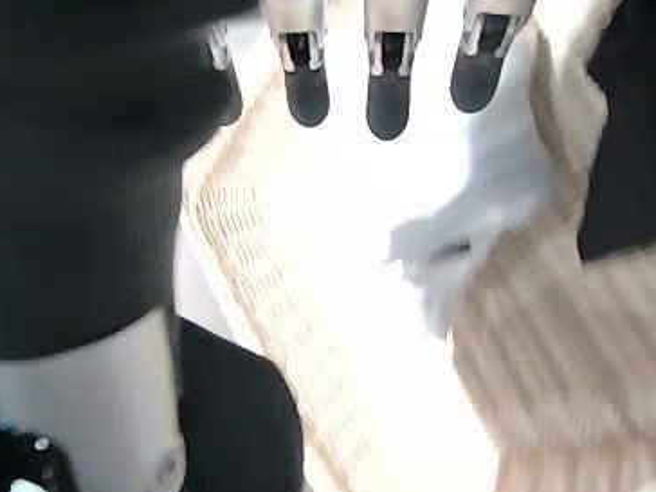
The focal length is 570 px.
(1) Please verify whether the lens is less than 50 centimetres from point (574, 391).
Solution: yes
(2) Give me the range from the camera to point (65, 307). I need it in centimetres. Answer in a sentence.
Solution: The distance between the lens and point (65, 307) is 8.0 centimetres.
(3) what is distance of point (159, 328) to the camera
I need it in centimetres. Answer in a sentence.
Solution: Measured from the camera, point (159, 328) is 9.9 centimetres away.
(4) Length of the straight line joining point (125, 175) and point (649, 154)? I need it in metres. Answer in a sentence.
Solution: The estimated distance from point (649, 154) to point (125, 175) is 0.188 metres.
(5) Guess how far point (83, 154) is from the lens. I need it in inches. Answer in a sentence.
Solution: Point (83, 154) appears at a camera distance of 2.6 inches.
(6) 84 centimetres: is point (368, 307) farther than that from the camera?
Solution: no
